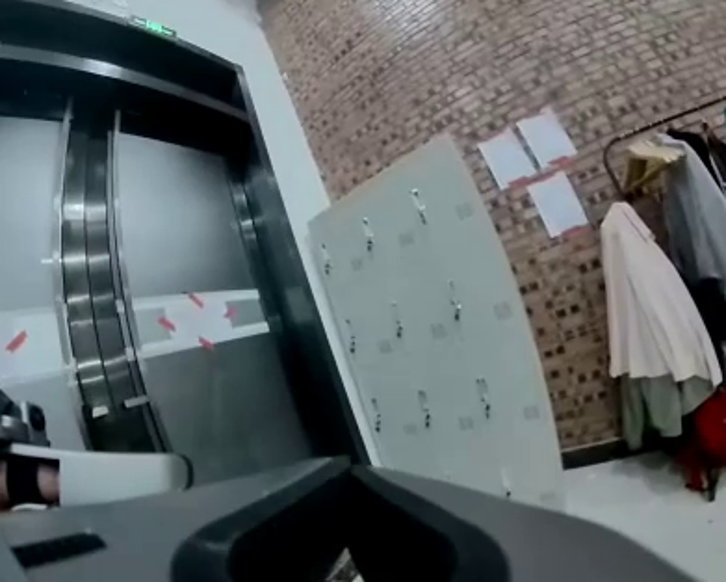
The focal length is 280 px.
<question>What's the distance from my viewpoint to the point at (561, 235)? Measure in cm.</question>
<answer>127.5 centimeters</answer>
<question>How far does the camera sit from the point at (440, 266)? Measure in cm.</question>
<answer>120.8 centimeters</answer>
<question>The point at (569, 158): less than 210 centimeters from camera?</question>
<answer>yes</answer>
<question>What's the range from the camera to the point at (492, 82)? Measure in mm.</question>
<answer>1382 millimeters</answer>
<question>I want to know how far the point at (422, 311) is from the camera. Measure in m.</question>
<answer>1.260 meters</answer>
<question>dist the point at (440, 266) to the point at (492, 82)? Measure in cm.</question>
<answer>121.9 centimeters</answer>
